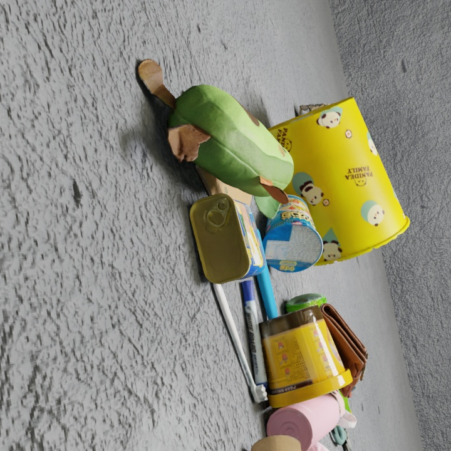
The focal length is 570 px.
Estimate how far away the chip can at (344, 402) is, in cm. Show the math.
Opposite edges: (295, 296), (355, 426)
Physical size across the line of sight ~ 24.2 cm
Apparent size = sqrt((355 - 295)**2 + (426 - 296)**2) = 143 px
Depth = focal length * physical size / apparent size = 570 * 24.2 / 143 = 96.5 cm
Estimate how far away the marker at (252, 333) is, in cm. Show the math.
Opposite edges: (246, 279), (260, 384)
Physical size across the line of sight ~ 14.2 cm
Apparent size = sqrt((260 - 246)**2 + (384 - 279)**2) = 106 px
Depth = focal length * physical size / apparent size = 570 * 14.2 / 106 = 76.4 cm
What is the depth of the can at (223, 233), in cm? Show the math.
Opposite edges: (216, 193), (237, 280)
Physical size across the line of sight ~ 10.7 cm
Apparent size = sqrt((237 - 216)**2 + (280 - 193)**2) = 89 px
Depth = focal length * physical size / apparent size = 570 * 10.7 / 89 = 68.5 cm
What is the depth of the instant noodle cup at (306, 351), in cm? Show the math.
Opposite edges: (286, 314), (313, 398)
Physical size across the line of sight ~ 12.3 cm
Apparent size = sqrt((313 - 286)**2 + (398 - 314)**2) = 88 px
Depth = focal length * physical size / apparent size = 570 * 12.3 / 88 = 79.7 cm
